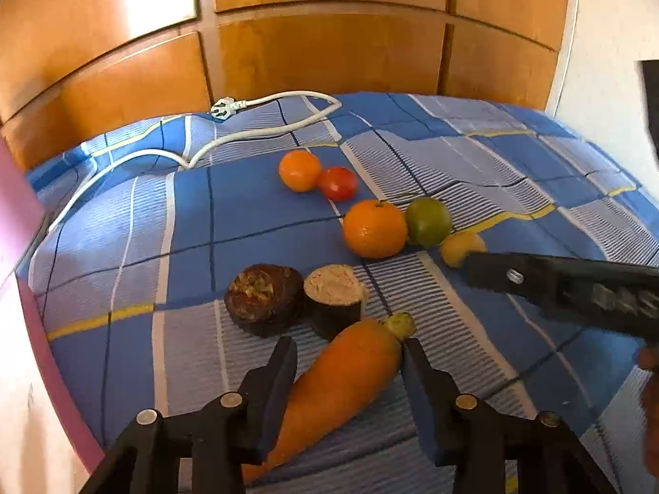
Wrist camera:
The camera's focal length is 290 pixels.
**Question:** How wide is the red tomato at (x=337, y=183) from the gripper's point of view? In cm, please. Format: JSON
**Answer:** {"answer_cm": 3.1}

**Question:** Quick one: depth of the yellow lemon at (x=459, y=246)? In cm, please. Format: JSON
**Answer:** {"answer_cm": 17.3}

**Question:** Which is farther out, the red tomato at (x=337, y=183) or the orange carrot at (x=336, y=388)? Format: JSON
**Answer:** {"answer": "red tomato"}

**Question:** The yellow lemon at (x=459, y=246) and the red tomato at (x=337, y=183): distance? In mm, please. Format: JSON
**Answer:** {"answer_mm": 102}

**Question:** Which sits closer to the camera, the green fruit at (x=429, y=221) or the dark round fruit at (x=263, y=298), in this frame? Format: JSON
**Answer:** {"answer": "dark round fruit"}

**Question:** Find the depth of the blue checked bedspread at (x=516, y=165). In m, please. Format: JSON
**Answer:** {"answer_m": 0.281}

